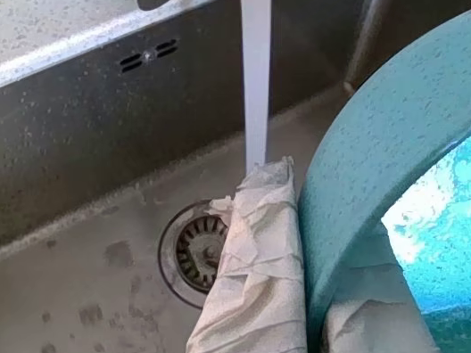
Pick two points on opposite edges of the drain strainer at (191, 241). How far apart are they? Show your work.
Physical span ≈ 10.4 cm
Opposite edges: (178, 297), (202, 201)
Apparent span = √((202 - 178)² + (297 - 201)²) = 99 px
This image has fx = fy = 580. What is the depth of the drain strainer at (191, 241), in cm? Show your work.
Depth = focal length · physical span / apparent span = 580 · 10.4 / 99 = 60.9 cm
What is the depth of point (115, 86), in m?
0.470
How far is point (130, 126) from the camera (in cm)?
52.3
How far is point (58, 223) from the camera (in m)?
0.579
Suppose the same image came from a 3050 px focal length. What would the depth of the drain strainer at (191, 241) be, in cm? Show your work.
Depth = focal length · physical span / apparent span = 3050 · 10.4 / 99 = 320.4 cm
